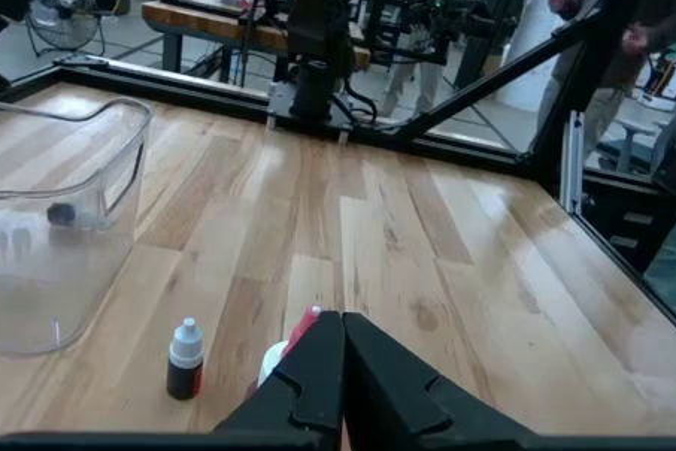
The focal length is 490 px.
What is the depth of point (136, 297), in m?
0.333
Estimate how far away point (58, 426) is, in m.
0.240
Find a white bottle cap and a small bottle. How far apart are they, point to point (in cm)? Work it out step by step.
White bottle cap: at (188, 336), depth: about 25.4 cm
Small bottle: at (185, 368), depth: about 25.8 cm
Offset across the image: about 1.8 cm
Depth offset = 25.8 - 25.4 = 0.4 cm
Straight-line distance = sqrt(offset across the image^2 + depth offset^2) = sqrt(1.8^2 + 0.4^2) = 1.8 cm
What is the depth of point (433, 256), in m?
0.472
